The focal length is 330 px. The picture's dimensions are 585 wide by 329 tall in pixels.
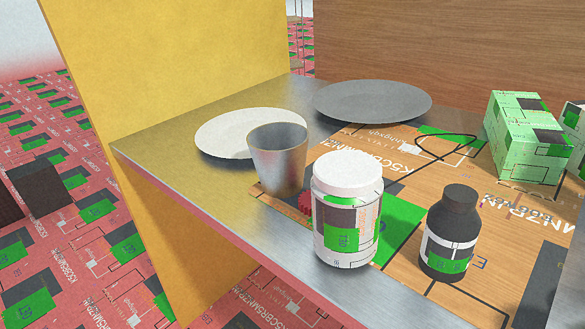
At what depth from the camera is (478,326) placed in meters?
0.30

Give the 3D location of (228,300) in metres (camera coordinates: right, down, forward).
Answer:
(-0.214, 0.458, 1.098)

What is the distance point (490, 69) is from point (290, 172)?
60.3cm

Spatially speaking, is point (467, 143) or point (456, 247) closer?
point (456, 247)

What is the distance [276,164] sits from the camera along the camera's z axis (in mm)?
435

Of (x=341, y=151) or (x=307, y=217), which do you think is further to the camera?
(x=307, y=217)

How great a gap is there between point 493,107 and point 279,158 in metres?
0.41

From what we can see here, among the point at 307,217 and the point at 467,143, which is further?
the point at 467,143

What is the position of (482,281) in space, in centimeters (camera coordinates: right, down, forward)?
(19.9, 12.2, 34.1)

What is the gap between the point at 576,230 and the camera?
393 mm

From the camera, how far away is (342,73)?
1.04 metres

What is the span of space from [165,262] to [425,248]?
747mm

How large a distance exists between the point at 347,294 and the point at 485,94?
0.68 meters

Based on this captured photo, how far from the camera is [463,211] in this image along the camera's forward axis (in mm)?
301

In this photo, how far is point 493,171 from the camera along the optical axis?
1.646 ft

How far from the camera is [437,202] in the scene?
327 mm

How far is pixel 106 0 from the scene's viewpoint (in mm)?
587

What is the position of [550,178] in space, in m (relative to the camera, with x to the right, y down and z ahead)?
(0.361, 0.020, 0.458)

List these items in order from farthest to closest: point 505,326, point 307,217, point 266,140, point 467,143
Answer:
point 467,143 → point 266,140 → point 307,217 → point 505,326

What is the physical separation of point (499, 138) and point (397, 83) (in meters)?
0.33

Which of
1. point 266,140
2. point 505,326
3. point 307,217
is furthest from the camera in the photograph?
point 266,140

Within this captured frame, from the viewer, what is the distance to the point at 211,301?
1081 mm

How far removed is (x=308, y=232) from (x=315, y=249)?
0.133 ft
